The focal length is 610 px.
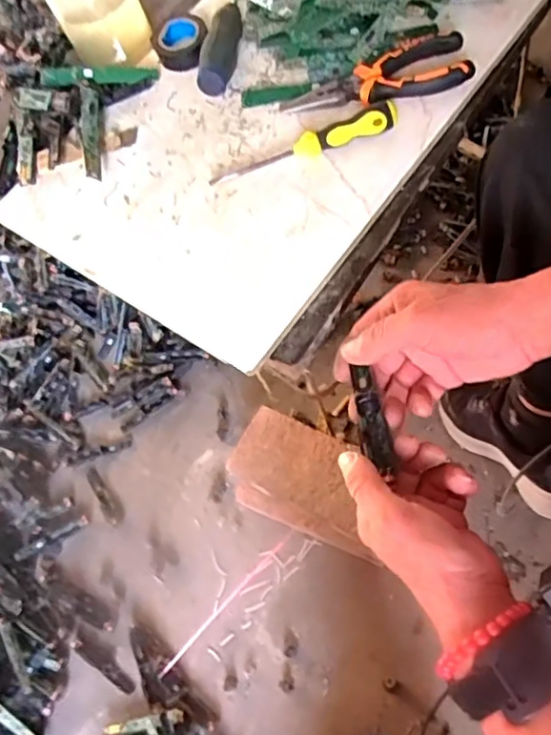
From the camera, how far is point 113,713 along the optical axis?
749 mm

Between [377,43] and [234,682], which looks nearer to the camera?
[377,43]

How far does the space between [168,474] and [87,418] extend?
15.7 centimetres

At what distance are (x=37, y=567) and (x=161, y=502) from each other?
18.3 centimetres

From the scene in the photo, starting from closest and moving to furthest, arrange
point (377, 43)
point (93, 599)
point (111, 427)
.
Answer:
1. point (377, 43)
2. point (93, 599)
3. point (111, 427)

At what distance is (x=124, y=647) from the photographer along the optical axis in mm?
794

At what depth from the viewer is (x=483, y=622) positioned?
30.3 cm

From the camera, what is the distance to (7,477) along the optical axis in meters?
0.877

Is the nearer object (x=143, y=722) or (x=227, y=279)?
(x=227, y=279)

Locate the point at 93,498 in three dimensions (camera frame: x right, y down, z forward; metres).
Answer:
(-0.253, 0.187, 0.889)

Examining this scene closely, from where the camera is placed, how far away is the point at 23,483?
88.4cm

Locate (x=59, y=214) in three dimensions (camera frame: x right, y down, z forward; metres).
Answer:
(-0.176, -0.125, 0.539)

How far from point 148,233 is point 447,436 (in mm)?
490

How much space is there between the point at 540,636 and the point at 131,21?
1.950 ft

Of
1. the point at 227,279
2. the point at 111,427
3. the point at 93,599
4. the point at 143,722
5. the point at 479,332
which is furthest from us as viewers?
the point at 111,427

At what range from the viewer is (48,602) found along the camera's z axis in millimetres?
836

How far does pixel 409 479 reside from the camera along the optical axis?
0.402 m

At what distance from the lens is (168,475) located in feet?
2.941

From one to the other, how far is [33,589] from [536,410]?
2.258 feet

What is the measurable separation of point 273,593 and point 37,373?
1.629 feet

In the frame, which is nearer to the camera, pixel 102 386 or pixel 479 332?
pixel 479 332

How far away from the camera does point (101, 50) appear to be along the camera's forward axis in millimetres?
585

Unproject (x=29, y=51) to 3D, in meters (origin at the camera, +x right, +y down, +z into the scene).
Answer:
(-0.436, -0.565, 1.197)
